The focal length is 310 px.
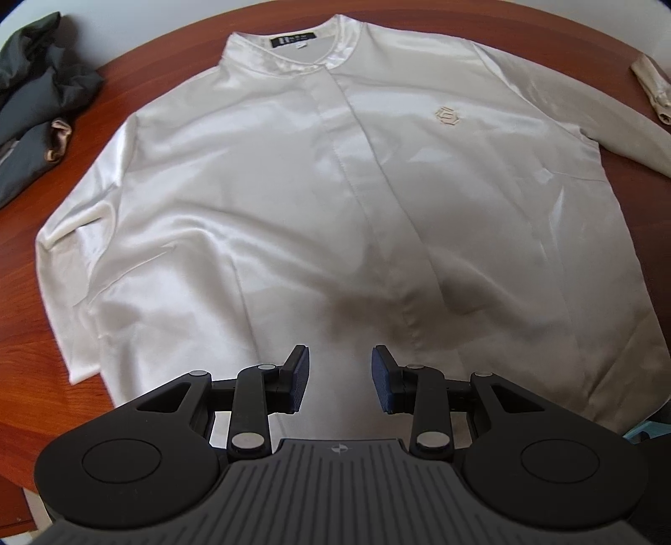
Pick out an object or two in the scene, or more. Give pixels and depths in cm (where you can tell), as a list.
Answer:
- dark garment (38, 97)
- cream shirt (319, 218): 23.9 cm
- round wooden table (25, 294)

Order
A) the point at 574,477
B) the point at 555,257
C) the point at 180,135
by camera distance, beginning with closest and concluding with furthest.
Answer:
the point at 574,477, the point at 555,257, the point at 180,135

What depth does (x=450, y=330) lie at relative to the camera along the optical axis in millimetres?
212

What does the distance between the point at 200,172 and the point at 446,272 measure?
23.1 centimetres

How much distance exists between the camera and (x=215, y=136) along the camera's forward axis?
0.271m

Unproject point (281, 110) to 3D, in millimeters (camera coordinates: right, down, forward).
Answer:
(-62, -164, 277)

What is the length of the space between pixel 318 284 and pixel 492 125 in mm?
232

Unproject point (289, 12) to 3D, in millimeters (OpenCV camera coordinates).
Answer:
(-88, -418, 364)

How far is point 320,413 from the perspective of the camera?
20.2 centimetres

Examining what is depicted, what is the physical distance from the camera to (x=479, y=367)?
204 millimetres

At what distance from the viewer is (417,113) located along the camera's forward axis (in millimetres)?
271

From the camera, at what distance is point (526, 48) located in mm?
334

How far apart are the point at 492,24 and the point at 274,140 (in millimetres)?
438

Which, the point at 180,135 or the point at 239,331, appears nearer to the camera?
the point at 239,331

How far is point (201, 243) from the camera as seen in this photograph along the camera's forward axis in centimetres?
23.2

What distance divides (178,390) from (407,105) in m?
0.302

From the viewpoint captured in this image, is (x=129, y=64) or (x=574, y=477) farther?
(x=129, y=64)

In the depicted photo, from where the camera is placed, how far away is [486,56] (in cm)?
30.3
